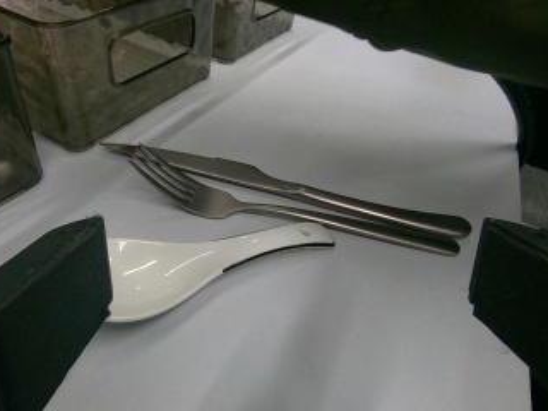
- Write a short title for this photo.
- Cutlery on a white table
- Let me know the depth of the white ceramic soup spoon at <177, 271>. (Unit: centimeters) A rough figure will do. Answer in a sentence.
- It's roughly 17 cm from the lens.
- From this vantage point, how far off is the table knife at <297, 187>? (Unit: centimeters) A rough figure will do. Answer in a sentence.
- It's 23 cm away.
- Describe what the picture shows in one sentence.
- A metal knife and fork lie beside a white soup spoon on a white surface, with see-through bins behind them and dark gripper jaws at either side.
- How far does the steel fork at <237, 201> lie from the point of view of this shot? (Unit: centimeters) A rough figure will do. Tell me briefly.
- 21 cm.
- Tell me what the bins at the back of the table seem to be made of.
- They seem to be made of clear, smoky-tinted plastic.
